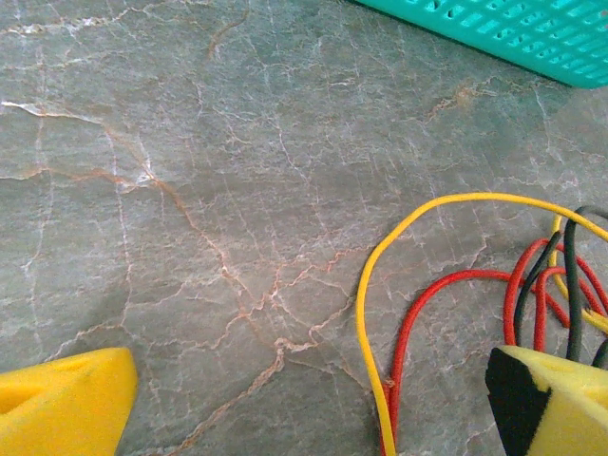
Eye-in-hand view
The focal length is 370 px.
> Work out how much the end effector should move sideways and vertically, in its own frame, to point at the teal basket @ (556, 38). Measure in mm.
Right by 118 mm, up by 77 mm.
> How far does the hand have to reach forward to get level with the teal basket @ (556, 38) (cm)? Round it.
13 cm.
